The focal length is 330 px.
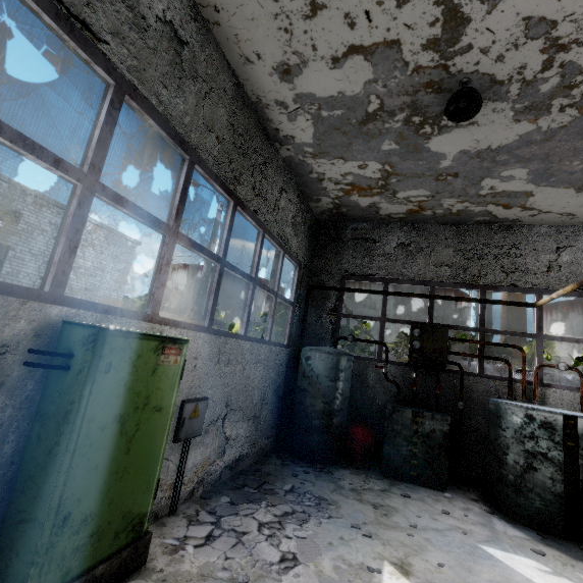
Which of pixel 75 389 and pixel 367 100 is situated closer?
pixel 75 389

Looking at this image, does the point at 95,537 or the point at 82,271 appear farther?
the point at 82,271

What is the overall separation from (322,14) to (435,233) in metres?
6.87

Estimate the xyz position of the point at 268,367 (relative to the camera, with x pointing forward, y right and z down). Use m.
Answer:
(7.87, -0.53, 1.81)

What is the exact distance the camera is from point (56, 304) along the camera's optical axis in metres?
3.09

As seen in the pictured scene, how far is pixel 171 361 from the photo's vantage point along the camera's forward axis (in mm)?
3886

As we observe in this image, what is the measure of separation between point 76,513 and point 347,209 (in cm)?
878

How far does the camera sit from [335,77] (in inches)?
203

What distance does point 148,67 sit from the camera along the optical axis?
3.74 meters

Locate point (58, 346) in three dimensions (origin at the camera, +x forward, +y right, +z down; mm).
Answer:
(3054, -2112, 492)

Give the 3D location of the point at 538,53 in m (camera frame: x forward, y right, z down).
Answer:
(4.22, 3.35, -3.23)

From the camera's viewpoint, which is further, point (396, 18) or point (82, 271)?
point (82, 271)

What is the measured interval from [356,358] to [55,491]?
307 inches

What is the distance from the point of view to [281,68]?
17.0ft

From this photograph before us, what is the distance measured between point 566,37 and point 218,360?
6.75 metres

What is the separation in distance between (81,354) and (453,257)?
30.1ft

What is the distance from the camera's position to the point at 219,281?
562 cm

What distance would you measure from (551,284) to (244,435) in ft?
28.0

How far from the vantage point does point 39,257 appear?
25263mm

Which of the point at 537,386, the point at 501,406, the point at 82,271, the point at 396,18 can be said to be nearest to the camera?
the point at 396,18

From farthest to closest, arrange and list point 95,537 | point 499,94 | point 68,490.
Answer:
point 499,94 > point 95,537 > point 68,490

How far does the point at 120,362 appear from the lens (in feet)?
10.5

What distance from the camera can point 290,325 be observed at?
926cm
